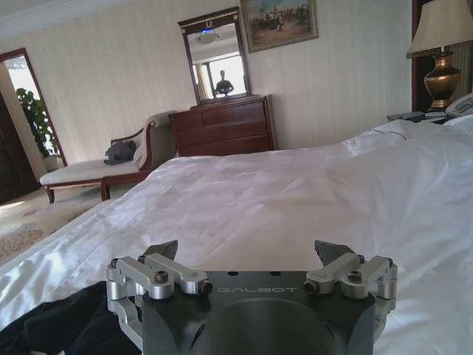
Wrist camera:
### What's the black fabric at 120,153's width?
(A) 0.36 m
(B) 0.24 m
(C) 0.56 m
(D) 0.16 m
A

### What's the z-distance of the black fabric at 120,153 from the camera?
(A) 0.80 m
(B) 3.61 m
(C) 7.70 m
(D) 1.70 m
B

